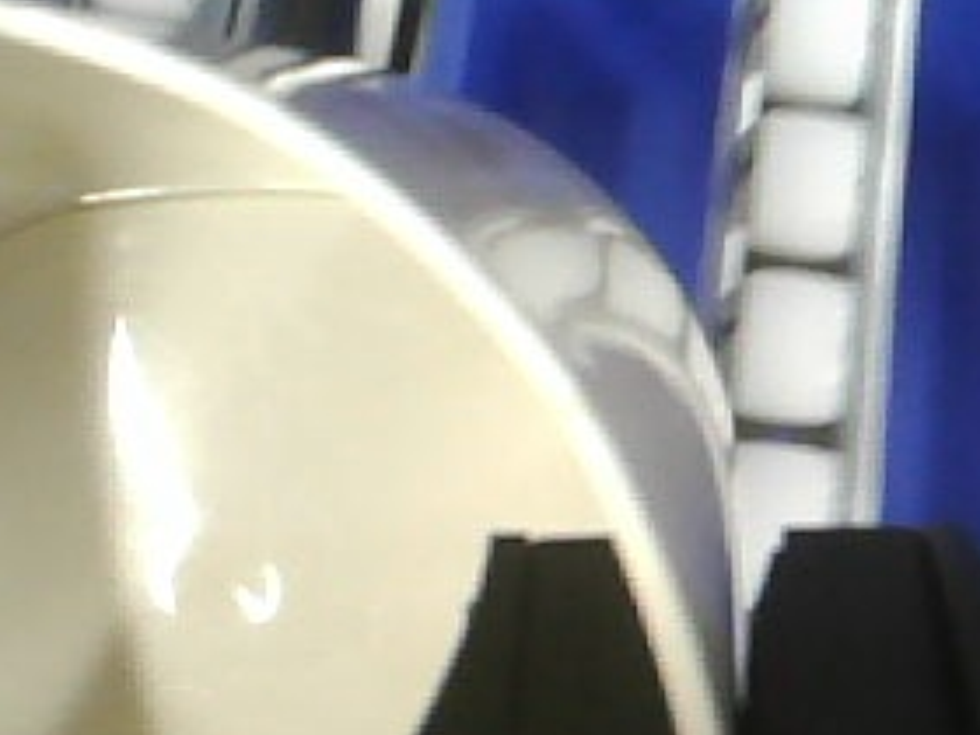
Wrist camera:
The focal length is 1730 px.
**Question:** Does the white block @ column 799, row 313 have to move left or right to be centred horizontally in the picture?
**Answer:** left

**Question:** Does the white block @ column 799, row 313 measure more than 0.5 in in width? (yes/no)
**Answer:** yes

